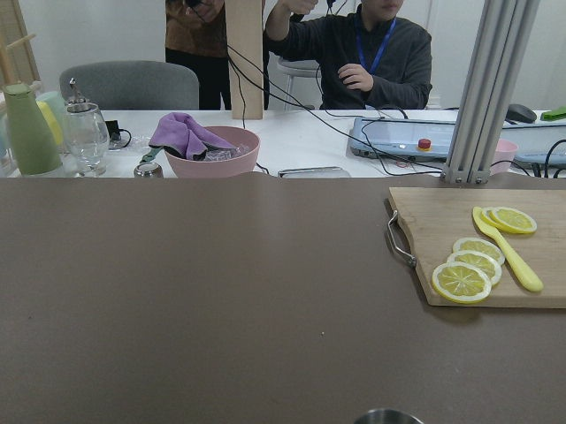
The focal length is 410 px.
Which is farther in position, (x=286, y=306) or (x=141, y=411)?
(x=286, y=306)

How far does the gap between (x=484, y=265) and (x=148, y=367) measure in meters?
0.368

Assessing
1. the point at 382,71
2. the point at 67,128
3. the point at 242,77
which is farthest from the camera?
the point at 382,71

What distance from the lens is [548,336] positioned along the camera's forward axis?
0.407 meters

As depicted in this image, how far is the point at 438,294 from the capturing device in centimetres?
43.1

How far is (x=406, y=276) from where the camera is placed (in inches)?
19.02

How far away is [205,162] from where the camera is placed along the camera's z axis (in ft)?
2.499

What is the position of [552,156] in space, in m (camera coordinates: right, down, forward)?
(0.621, -0.133, 0.946)

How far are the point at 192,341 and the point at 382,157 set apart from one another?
0.737 meters

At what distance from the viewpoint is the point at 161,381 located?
0.363 meters

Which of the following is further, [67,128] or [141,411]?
[67,128]

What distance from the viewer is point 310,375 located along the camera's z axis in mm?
368

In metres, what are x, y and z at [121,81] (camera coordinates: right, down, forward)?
(-0.524, -0.430, 1.330)

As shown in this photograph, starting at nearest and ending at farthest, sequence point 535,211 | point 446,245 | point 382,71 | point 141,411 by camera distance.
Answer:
point 141,411 < point 446,245 < point 535,211 < point 382,71

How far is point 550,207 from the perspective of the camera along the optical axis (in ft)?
1.915

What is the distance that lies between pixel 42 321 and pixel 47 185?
0.323m

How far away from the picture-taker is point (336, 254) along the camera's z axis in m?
0.518

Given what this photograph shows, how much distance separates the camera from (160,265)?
49.9cm

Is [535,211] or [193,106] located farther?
[193,106]

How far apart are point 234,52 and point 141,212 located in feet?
2.338

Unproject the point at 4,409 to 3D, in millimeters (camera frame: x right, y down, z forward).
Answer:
(-231, 162, 338)

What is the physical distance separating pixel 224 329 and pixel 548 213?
0.471m

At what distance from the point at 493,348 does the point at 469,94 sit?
1.200 ft
